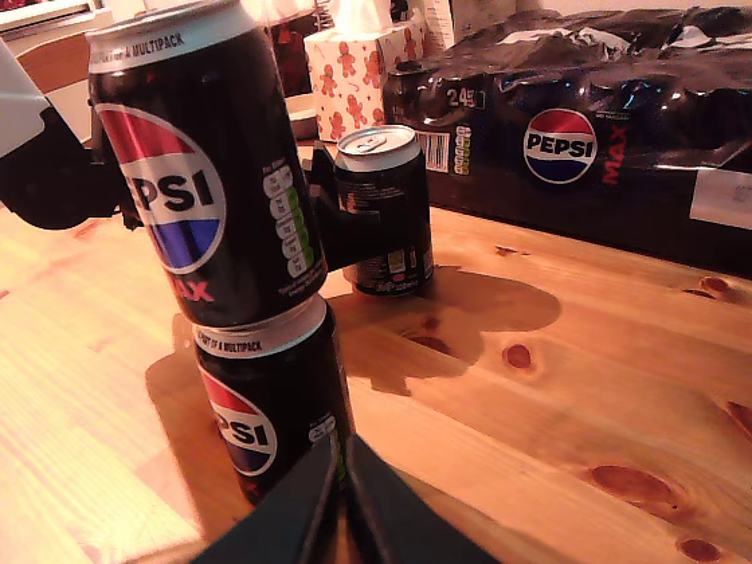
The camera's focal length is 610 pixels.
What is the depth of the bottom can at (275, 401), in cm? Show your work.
True size ~ 6.1 cm
Opposite edges: (216, 416), (345, 384)
Apparent size = sqrt((345 - 216)**2 + (416 - 384)**2) = 133 px
Distance = focal length * true size / apparent size = 610 * 6.1 / 133 = 28.0 cm
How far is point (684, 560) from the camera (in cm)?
25.6
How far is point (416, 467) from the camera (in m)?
0.320
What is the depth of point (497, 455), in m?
0.318
